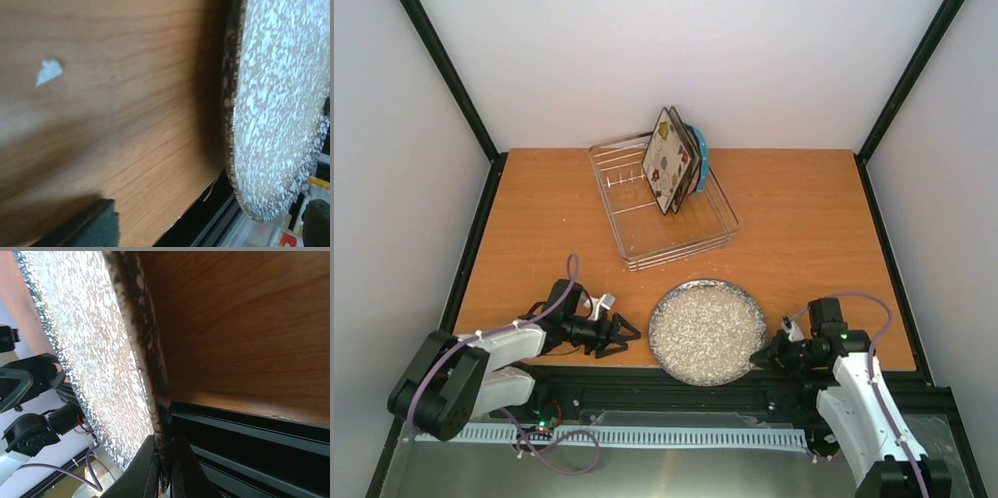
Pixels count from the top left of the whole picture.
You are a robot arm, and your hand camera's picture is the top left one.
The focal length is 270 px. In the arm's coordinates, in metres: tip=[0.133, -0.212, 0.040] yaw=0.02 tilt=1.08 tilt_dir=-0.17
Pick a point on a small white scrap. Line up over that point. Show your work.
Small white scrap: at (48, 71)
Going straight down, the gripper lands at: (133, 180)
Gap right in the image ≈ -0.018 m
Gap up in the image ≈ 0.055 m
Image right, in the arm's axes = (cos(yaw), sin(yaw)) = (cos(0.02), sin(0.02)) = (1.000, 0.020)
Image up, in the arm's axes = (-sin(yaw), cos(yaw)) = (-0.020, 1.000)
Move = gap right × image right + gap up × image up = -0.018 × (1.000, 0.020) + 0.055 × (-0.020, 1.000) = (-0.019, 0.055) m
Goal = tip + move = (0.133, -0.212) + (-0.019, 0.055) = (0.114, -0.157) m
Distance to move = √((-0.019)² + 0.055²) = 0.058 m
Lined up already (within 0.02 m)? 0.058 ≥ 0.02, so no
